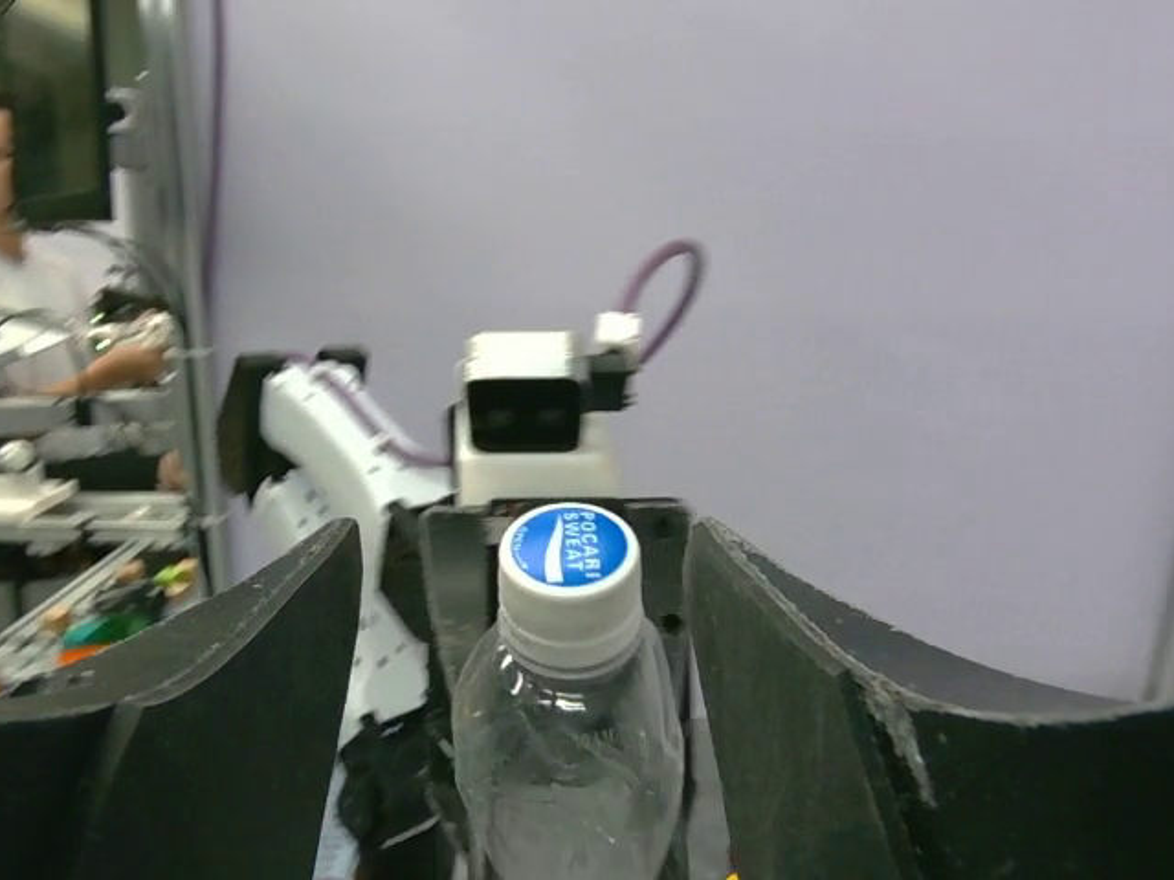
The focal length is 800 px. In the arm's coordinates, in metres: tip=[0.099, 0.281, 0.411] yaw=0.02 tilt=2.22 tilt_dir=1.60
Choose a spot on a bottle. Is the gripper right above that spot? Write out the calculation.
Bottle: pixel (565, 725)
Where the gripper would land: (522, 599)
Error right in the image ~ 0.009 m
Error up in the image ~ 0.003 m
Image right, in the arm's axes = (cos(yaw), sin(yaw)) = (cos(0.02), sin(0.02)) = (1.000, 0.020)
Image up, in the arm's axes = (-sin(yaw), cos(yaw)) = (-0.020, 1.000)
Move = error right * image right + error up * image up = 0.009 * (1.000, 0.020) + 0.003 * (-0.020, 1.000) = (0.009, 0.003) m
Target = tip + move = (0.099, 0.281) + (0.009, 0.003) = (0.108, 0.284) m
Length of the move = sqrt(0.009**2 + 0.003**2) = 0.009 m
Lined up (within 0.02 m)? 0.009 < 0.02, so yes
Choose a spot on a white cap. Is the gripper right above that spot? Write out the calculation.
White cap: pixel (571, 582)
Where the gripper would land: (522, 599)
Error right in the image ~ 0.010 m
Error up in the image ~ 0.001 m
Image right, in the arm's axes = (cos(yaw), sin(yaw)) = (cos(0.02), sin(0.02)) = (1.000, 0.020)
Image up, in the arm's axes = (-sin(yaw), cos(yaw)) = (-0.020, 1.000)
Move = error right * image right + error up * image up = 0.010 * (1.000, 0.020) + 0.001 * (-0.020, 1.000) = (0.010, 0.001) m
Target = tip + move = (0.099, 0.281) + (0.010, 0.001) = (0.109, 0.282) m
Length of the move = sqrt(0.010**2 + 0.001**2) = 0.010 m
Lined up (within 0.02 m)? 0.010 < 0.02, so yes
